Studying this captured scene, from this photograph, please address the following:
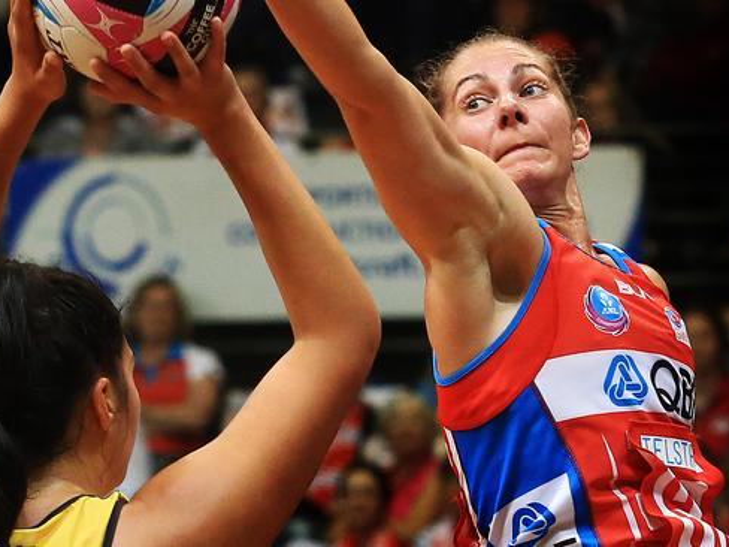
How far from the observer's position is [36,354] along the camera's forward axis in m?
4.48

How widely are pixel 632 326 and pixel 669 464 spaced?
11.4 inches

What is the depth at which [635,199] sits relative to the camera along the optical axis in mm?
15803

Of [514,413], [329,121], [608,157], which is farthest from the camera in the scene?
[329,121]

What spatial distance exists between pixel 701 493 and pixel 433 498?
836 centimetres

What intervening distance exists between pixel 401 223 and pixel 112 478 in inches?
43.9

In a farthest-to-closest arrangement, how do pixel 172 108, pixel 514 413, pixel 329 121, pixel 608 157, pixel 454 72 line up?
pixel 329 121, pixel 608 157, pixel 454 72, pixel 514 413, pixel 172 108

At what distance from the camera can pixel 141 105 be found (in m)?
4.56

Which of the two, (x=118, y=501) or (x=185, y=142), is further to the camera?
(x=185, y=142)

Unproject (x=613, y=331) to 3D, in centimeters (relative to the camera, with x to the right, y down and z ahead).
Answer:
(46, 11, 592)

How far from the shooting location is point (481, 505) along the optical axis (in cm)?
589

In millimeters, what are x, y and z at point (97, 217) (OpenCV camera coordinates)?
(-1337, -281, 15939)

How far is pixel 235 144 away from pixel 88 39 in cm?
43

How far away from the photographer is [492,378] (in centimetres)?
575

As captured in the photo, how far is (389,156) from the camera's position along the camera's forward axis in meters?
5.46

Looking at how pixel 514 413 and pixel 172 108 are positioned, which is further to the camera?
pixel 514 413

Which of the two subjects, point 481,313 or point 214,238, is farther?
point 214,238

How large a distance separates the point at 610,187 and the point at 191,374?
240 centimetres

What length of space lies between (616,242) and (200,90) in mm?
11247

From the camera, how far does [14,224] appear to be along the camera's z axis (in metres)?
16.0

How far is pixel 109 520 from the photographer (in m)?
4.47

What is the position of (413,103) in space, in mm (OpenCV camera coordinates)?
(83, -289, 5422)

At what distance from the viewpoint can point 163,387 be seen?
48.6ft
